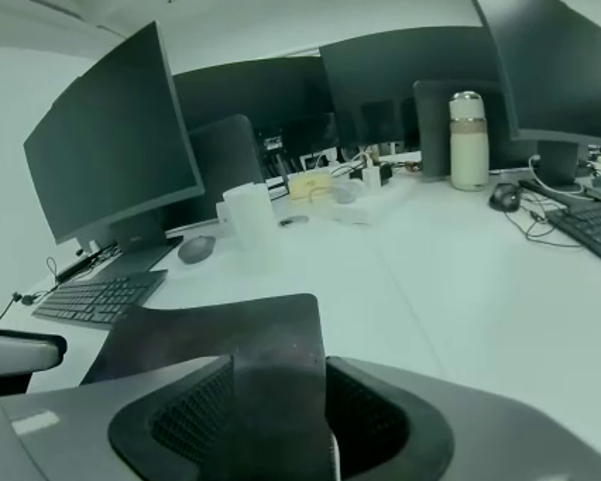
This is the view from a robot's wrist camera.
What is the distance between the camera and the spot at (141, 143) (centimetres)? 28.8
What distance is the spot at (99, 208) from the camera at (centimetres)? 33.4
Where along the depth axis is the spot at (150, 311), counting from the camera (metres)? 0.229
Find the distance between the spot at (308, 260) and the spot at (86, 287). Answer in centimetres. 45.4
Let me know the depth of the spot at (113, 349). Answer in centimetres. 17.0
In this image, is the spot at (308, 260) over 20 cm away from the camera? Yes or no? yes
